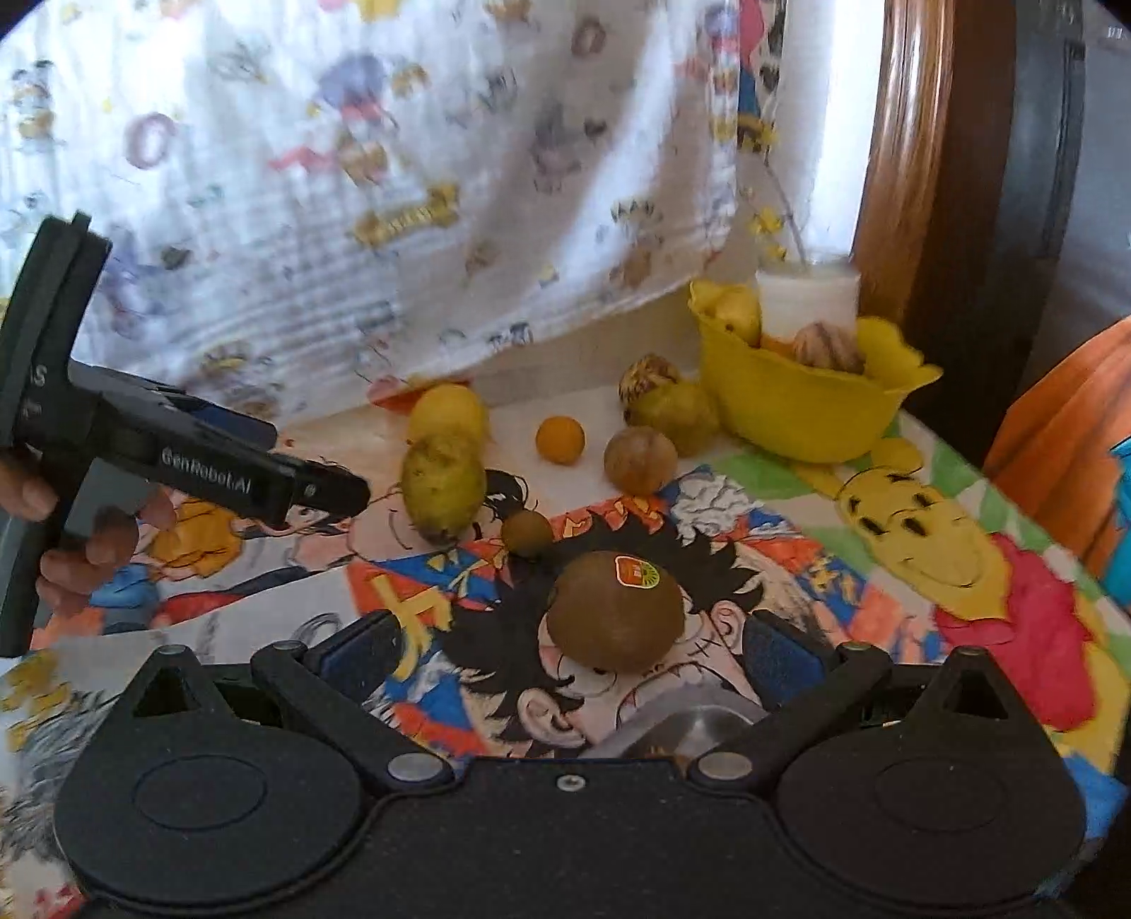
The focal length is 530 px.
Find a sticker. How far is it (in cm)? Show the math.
Location: (634, 572)
Opposite edges: (615, 569), (660, 575)
Size in pixels = √((660 − 615)² + (575 − 569)²) = 45 px
True size ≈ 2.0 cm
Depth = focal length × true size / size in pixels = 530 × 2.0 / 45 = 23.6 cm
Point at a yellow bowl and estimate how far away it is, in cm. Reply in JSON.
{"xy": [799, 413], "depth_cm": 34.0}
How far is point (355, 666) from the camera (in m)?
0.091
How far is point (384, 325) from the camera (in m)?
0.313
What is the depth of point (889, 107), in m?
0.328
